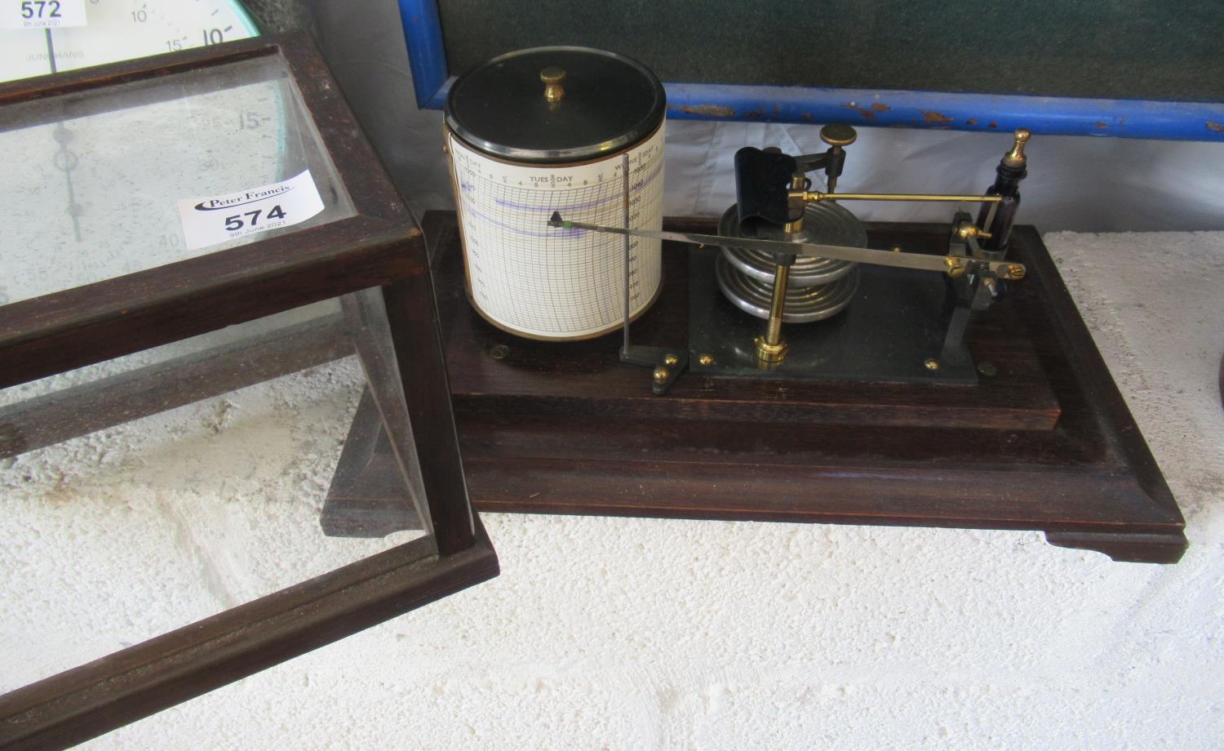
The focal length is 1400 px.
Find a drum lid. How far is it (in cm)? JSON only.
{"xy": [558, 122], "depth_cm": 56.2}
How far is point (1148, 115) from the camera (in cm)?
63.7
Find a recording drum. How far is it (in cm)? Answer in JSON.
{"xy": [565, 171], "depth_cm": 55.3}
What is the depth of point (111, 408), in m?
0.533
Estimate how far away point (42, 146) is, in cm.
49.6
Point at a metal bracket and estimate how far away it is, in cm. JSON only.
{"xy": [644, 353], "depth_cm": 61.7}
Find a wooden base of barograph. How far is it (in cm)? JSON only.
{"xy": [812, 427], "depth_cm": 61.1}
